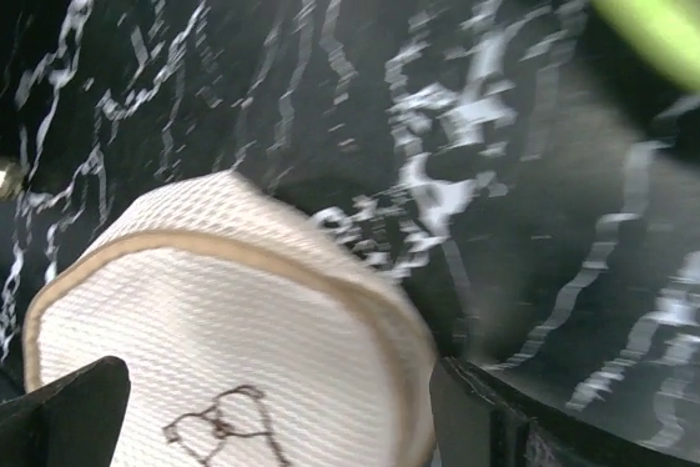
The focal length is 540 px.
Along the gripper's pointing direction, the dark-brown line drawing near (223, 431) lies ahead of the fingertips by 1.9 cm.
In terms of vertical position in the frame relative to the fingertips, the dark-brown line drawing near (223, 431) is further down.
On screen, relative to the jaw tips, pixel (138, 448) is lower.
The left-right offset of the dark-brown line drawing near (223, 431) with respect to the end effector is 2.5 cm left.
